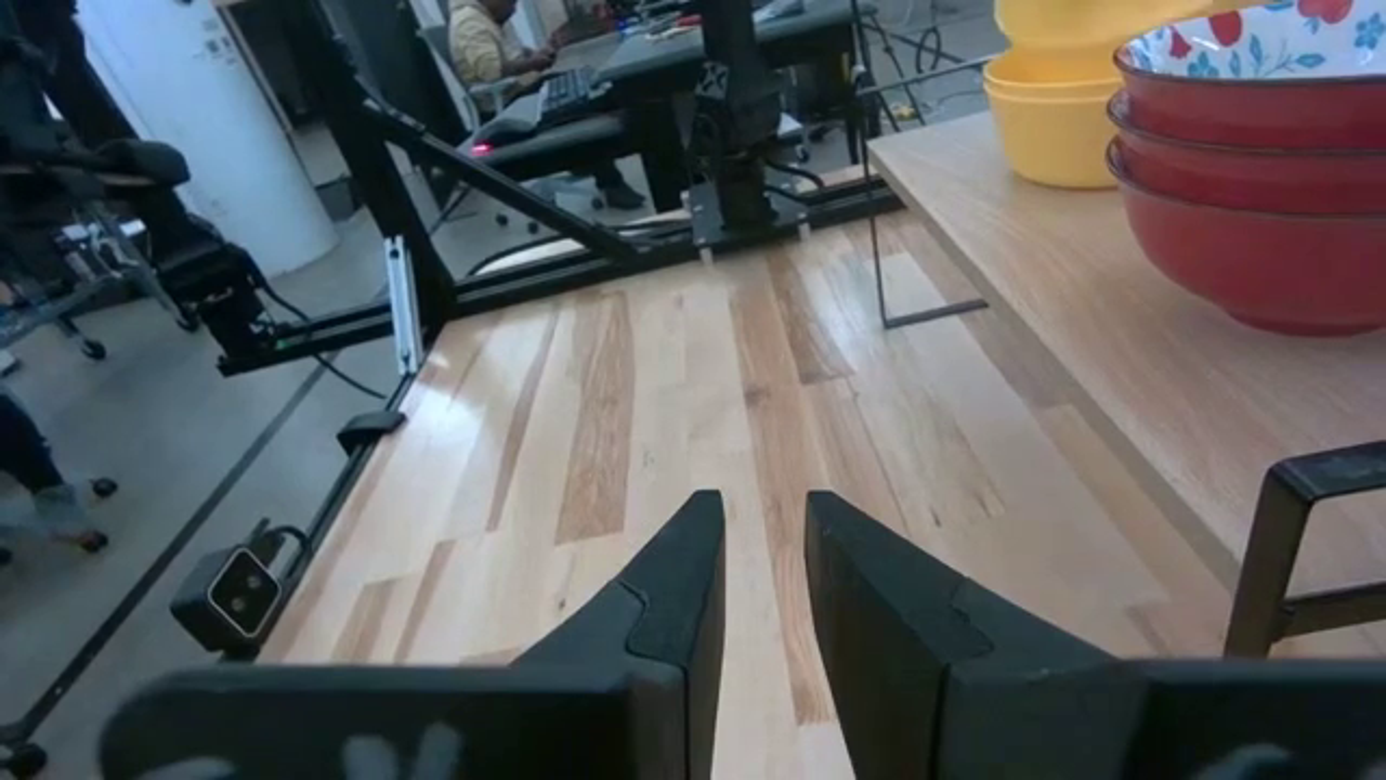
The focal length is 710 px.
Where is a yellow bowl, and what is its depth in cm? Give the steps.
Position in the image: (1055, 131)
Edge pixels: (1051, 100), (1051, 185)
Size in pixels = 185 - 100 = 85 px
Real size: about 4.2 cm
Depth = focal length * real size / size in pixels = 710 * 4.2 / 85 = 35.1 cm
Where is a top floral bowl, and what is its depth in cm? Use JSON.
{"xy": [1302, 100], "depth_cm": 16.1}
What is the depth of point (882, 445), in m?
0.450
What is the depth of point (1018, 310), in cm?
27.0
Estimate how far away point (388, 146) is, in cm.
72.2
